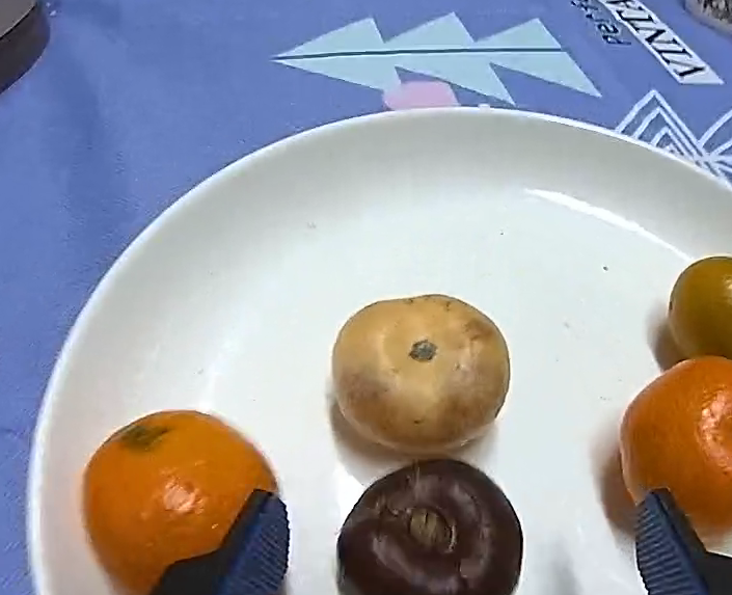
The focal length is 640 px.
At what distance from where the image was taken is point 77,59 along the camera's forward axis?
32.2 centimetres

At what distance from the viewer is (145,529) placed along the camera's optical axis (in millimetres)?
118

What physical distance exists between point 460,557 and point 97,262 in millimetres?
167

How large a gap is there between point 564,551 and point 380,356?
0.230 ft

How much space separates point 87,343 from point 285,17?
0.843 ft

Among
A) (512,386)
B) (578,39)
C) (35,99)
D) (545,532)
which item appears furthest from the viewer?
(578,39)

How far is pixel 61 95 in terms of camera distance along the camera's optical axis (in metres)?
0.300

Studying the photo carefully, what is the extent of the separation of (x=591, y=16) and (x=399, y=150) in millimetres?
240

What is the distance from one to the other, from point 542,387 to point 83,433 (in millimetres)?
129

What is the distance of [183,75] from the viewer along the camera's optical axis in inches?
11.95

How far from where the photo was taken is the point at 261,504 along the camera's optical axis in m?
0.110

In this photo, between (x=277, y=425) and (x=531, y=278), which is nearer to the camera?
(x=277, y=425)

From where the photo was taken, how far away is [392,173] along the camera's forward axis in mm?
219

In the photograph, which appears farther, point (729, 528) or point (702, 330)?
point (702, 330)

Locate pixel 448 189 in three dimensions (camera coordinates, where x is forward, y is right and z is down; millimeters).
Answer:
(223, 29, -38)

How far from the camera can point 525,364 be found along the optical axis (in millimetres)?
188

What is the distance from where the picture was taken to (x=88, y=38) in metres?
0.337

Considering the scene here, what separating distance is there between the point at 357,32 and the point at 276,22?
4.8 centimetres

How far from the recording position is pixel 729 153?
28.0cm

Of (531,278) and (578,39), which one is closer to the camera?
(531,278)

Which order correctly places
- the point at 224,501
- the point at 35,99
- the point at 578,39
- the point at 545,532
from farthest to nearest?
1. the point at 578,39
2. the point at 35,99
3. the point at 545,532
4. the point at 224,501

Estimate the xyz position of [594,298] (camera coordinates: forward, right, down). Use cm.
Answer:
(20.5, 7.6, 0.0)

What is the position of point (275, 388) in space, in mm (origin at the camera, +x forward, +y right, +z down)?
(180, -26, 26)
